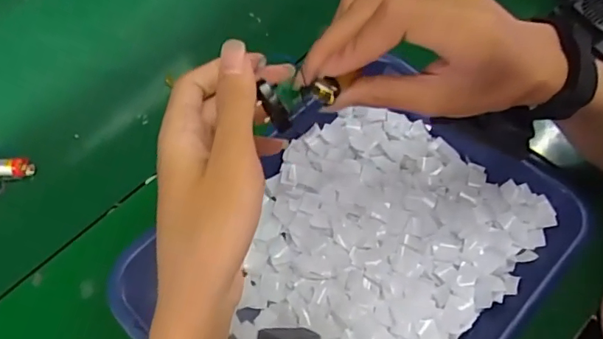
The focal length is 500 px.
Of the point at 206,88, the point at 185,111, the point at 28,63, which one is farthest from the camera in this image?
the point at 28,63

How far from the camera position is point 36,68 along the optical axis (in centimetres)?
48.8

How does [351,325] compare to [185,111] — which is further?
[351,325]

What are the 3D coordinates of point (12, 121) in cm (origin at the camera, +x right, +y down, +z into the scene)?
(-28.1, -4.6, 45.8)

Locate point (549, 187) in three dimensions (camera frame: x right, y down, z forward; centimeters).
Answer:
(20.7, 1.5, 43.6)

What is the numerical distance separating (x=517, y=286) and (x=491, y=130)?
5.91 inches

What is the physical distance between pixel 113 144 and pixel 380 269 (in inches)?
10.56

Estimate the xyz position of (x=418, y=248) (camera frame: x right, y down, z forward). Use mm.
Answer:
(96, 66, 423)

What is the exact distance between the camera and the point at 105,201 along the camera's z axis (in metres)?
0.44

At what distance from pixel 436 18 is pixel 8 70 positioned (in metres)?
0.43

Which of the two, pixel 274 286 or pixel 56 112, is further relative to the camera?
pixel 56 112

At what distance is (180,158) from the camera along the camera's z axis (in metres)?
0.24

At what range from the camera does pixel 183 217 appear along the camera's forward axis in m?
0.22

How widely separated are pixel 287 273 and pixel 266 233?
3.9 cm

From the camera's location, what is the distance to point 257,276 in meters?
0.41

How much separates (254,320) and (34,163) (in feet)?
0.82

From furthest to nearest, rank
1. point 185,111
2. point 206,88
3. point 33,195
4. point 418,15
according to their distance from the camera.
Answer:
point 33,195 → point 206,88 → point 185,111 → point 418,15

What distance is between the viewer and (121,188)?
0.45 meters

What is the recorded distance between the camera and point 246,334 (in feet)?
1.28

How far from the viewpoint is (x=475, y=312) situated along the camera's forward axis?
1.318 feet

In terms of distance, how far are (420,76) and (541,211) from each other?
243 millimetres

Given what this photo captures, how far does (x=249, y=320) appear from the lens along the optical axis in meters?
0.40
